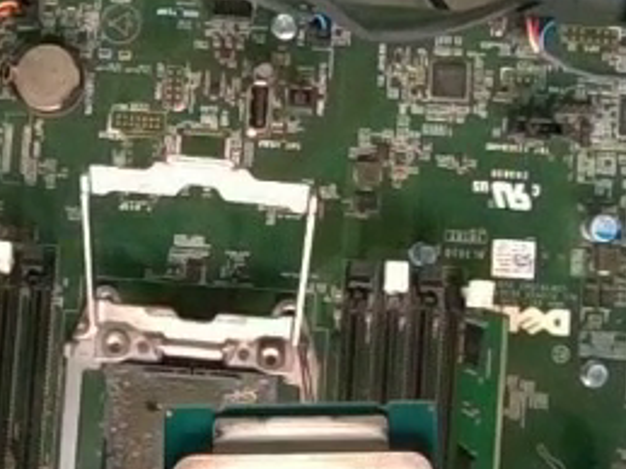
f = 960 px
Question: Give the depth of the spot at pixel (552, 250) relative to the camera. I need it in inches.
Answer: 11.7 inches.

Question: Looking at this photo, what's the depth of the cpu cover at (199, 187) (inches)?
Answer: 11.5 inches.

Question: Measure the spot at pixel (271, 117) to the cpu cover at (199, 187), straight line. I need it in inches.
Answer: 1.2 inches.

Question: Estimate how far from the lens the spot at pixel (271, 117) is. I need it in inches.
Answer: 11.5 inches.

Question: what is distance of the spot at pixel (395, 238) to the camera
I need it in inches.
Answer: 11.6 inches.

